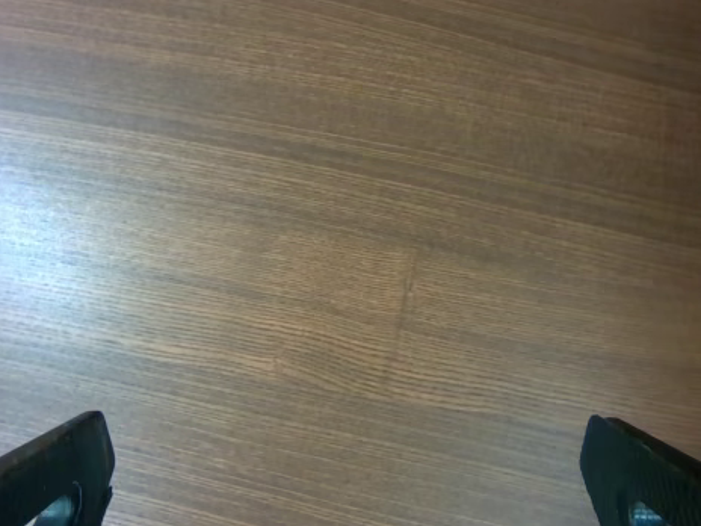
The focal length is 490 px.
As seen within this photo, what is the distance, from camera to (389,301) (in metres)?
0.33

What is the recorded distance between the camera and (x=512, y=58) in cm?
35.8

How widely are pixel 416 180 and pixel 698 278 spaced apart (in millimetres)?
208

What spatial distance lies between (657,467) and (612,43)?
38.0 centimetres

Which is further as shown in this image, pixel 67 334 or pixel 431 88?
pixel 431 88

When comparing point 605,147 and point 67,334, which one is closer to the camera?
point 67,334

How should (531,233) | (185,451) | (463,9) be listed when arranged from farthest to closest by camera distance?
(463,9) > (531,233) > (185,451)

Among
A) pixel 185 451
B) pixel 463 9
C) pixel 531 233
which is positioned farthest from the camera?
pixel 463 9

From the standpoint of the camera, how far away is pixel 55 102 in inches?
13.77

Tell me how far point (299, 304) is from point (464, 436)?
13.7cm

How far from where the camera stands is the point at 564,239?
0.34 m

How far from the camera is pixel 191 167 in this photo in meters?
0.34

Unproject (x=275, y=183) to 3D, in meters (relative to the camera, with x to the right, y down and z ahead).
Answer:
(-0.052, -0.055, 0.341)

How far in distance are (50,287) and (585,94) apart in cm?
40.0

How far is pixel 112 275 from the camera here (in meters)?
0.33

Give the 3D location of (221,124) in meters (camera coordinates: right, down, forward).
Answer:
(-0.091, -0.098, 0.348)

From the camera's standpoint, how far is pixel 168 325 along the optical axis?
0.33 meters

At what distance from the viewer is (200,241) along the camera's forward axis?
0.33 meters

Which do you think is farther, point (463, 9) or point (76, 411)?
point (463, 9)

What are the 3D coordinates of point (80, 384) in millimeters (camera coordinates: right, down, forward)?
(-174, 79, 318)

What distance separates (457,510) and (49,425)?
265mm

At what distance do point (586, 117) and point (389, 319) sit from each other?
0.21 metres

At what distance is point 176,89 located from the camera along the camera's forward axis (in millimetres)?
352
